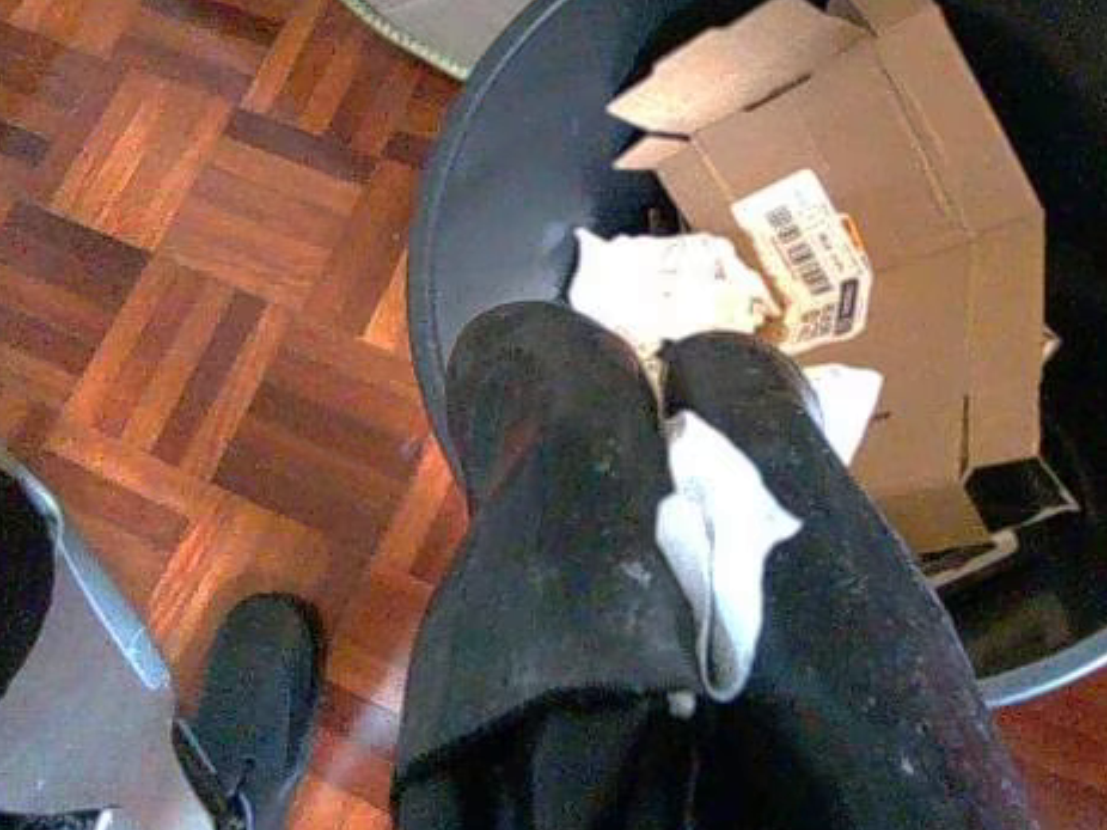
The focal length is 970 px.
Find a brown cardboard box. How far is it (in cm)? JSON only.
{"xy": [859, 94], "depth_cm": 40.9}
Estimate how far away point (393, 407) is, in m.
0.670
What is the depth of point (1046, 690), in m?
0.283
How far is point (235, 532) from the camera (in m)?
0.660
